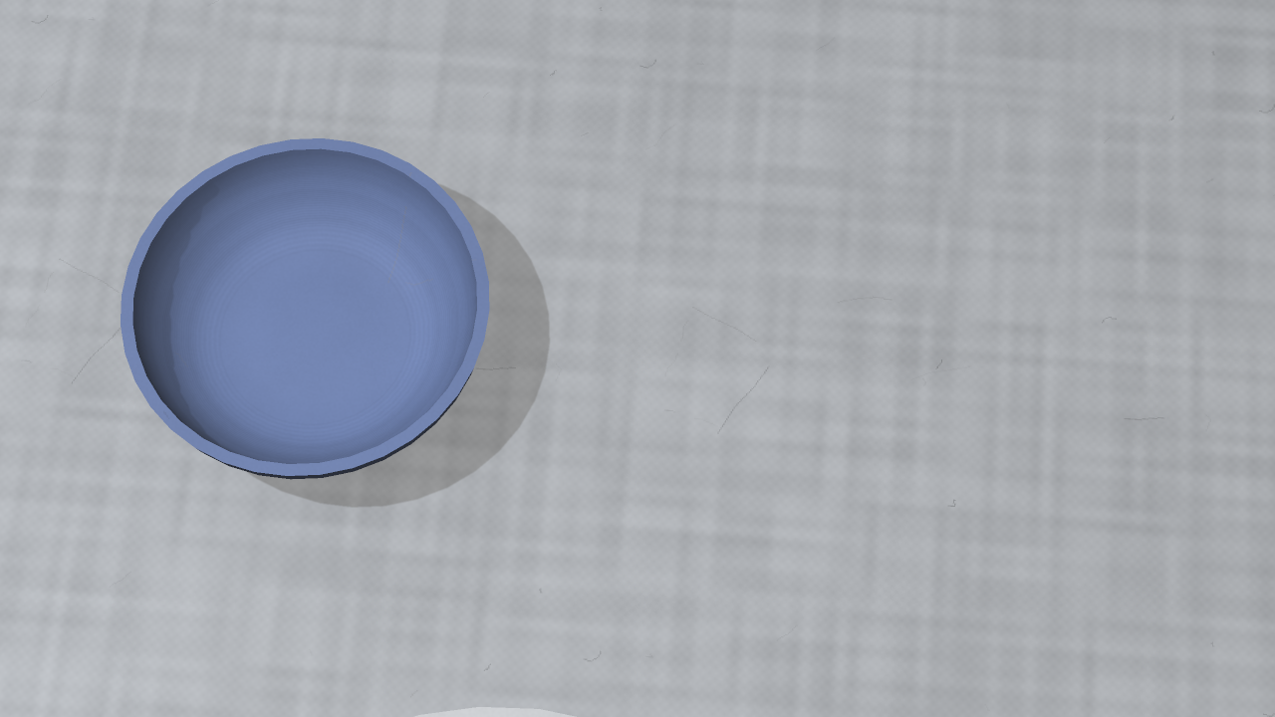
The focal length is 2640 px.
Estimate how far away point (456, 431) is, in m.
0.653
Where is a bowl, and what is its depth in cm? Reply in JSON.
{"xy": [305, 308], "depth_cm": 66.2}
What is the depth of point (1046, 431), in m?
0.653
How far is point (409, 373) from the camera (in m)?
0.654
